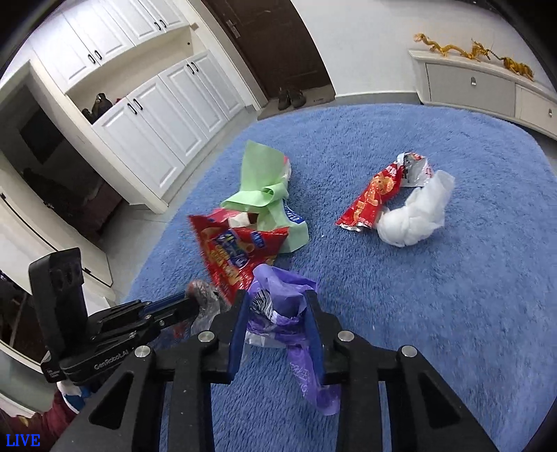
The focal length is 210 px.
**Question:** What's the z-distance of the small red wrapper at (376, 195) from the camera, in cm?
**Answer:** Looking through the camera, the small red wrapper at (376, 195) is about 15.7 cm away.

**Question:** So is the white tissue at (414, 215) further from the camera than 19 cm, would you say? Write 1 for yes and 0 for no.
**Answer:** 0

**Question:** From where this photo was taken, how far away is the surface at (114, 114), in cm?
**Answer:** The depth of the surface at (114, 114) is 100.7 cm.

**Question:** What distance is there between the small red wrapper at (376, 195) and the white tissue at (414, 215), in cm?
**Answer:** A straight line from the small red wrapper at (376, 195) to the white tissue at (414, 215) would be 4.1 cm long.

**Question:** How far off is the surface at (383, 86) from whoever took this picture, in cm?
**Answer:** The camera sees the surface at (383, 86) at a depth of 101.9 cm.

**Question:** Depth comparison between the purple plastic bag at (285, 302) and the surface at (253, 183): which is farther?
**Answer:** Seen from the camera, of the purple plastic bag at (285, 302) and the surface at (253, 183) the further one is the surface at (253, 183).

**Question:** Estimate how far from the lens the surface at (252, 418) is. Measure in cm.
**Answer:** The distance from the camera to the surface at (252, 418) is 12.2 cm.

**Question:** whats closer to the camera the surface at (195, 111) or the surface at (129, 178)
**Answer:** Looking at the surface at (195, 111) and the surface at (129, 178), the camera sits closer to the surface at (129, 178).

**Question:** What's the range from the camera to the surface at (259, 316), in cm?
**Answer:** The surface at (259, 316) sits 12.0 cm from the camera.

